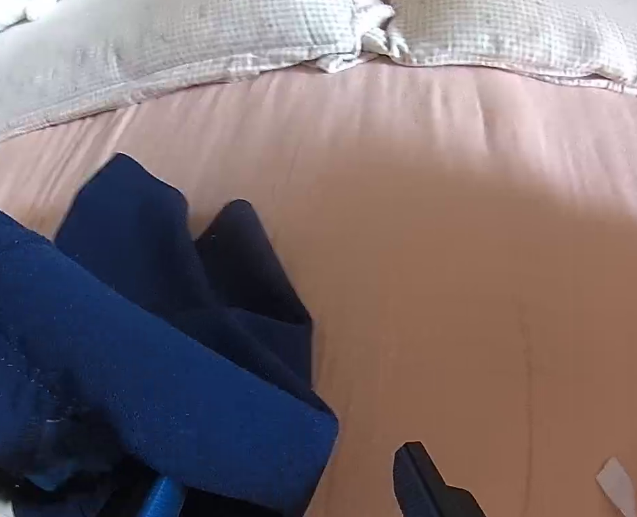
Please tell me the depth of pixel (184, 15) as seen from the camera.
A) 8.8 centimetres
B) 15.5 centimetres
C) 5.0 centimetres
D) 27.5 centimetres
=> D
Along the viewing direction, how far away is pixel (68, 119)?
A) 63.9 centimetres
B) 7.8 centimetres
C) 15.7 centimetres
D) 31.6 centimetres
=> D
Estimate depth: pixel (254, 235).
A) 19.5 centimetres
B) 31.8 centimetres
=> A
